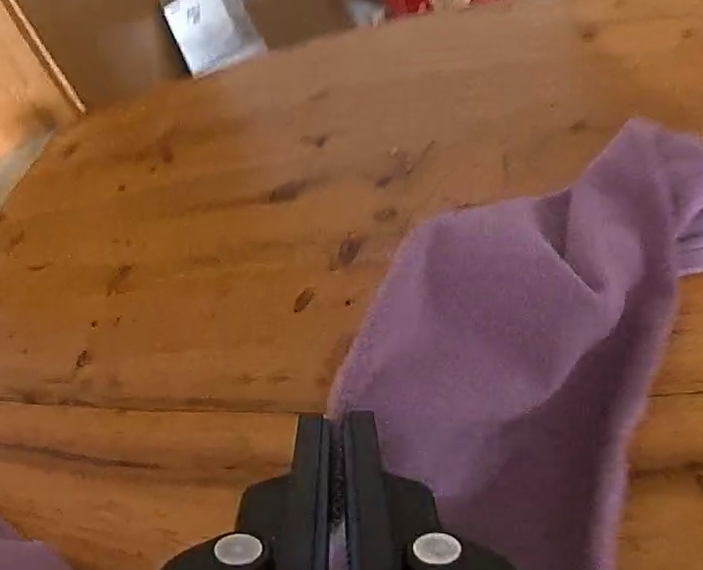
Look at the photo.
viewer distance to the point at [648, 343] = 18.8 cm
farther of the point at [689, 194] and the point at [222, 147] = The point at [222, 147]
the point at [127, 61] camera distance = 117.8 cm
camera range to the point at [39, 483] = 26.7 cm
